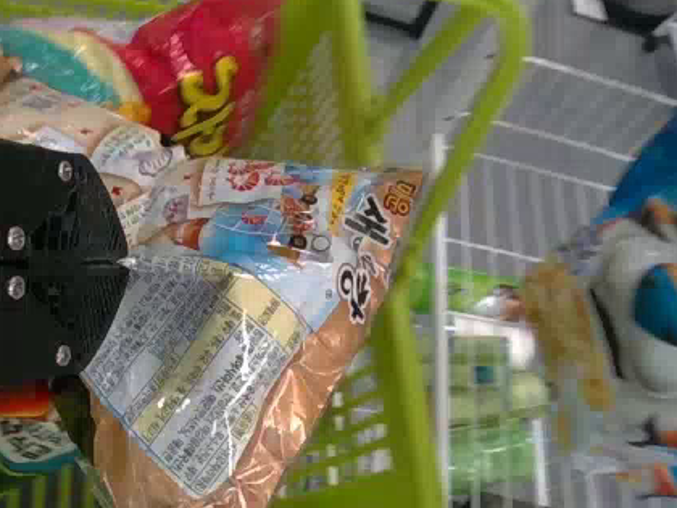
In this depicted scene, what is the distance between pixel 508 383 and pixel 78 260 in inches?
24.44

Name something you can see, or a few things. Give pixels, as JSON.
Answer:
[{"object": "brown bag", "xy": [218, 344]}]

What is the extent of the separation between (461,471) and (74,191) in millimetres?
603

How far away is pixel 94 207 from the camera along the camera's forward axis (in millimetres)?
165

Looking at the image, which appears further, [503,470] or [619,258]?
[503,470]

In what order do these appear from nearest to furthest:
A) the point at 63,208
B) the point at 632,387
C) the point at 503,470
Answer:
the point at 63,208 < the point at 632,387 < the point at 503,470

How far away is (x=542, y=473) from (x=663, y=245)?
380 millimetres

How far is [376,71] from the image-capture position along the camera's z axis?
158.7 centimetres

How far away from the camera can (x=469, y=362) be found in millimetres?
703

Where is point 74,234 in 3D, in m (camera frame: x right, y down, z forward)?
(-0.067, -0.005, 0.160)

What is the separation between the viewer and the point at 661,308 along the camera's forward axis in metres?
0.40

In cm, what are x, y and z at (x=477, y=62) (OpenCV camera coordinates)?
(10.9, -15.0, 49.7)

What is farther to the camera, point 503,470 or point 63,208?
point 503,470

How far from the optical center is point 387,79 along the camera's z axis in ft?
5.21

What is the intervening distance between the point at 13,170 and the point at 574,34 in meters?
2.06

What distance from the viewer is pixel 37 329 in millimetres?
146

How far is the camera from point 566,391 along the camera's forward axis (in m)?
0.46

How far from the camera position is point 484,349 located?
0.71 metres
